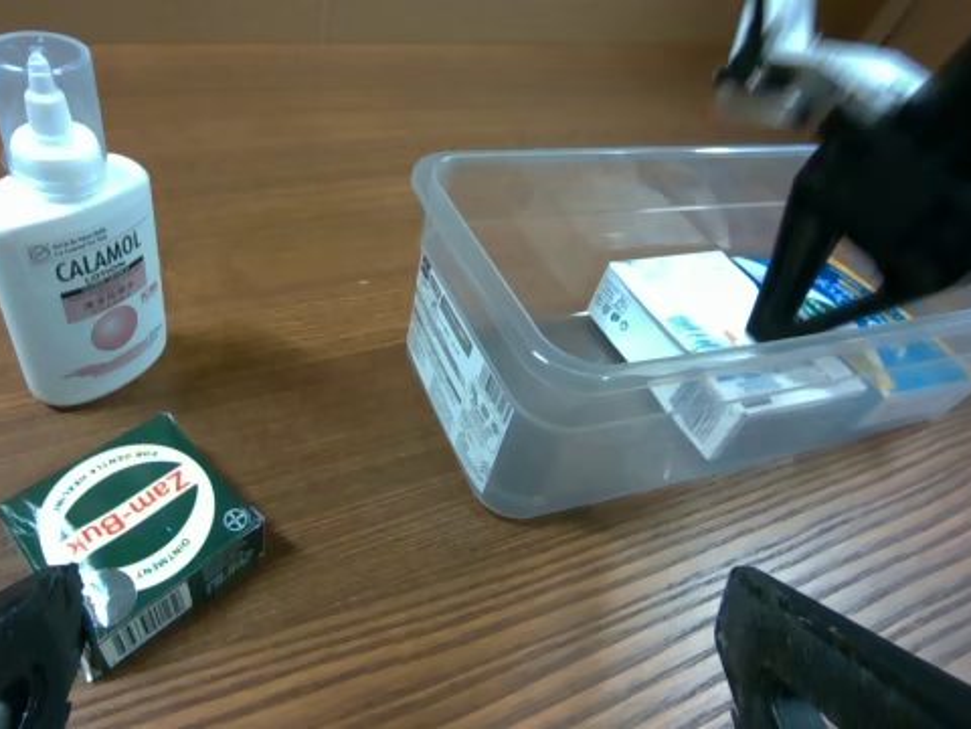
Forward gap along the tool axis between gripper tips and the green box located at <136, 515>?
(A) 101 mm
(B) 164 mm
(C) 267 mm
A
What planar move lines the claw up with the white bottle, no forward motion?
(A) left: 114 mm / up: 17 mm
(B) right: 114 mm / up: 17 mm
A
find the forward offset of the container located at <569, 438> from the fingertips along the approach axis
(A) 178 mm
(B) 120 mm
B
What lateral offset separates the green box from the gripper's fingertips?
(A) left: 89 mm
(B) right: 89 mm
A
Along the gripper's pointing direction, how far is the fingertip plane from the white bottle?
(A) 73 mm
(B) 144 mm
B
By how much, and which way, is the container located at <569, 438> off to the side of the gripper?
(A) left: 56 mm
(B) right: 56 mm
B
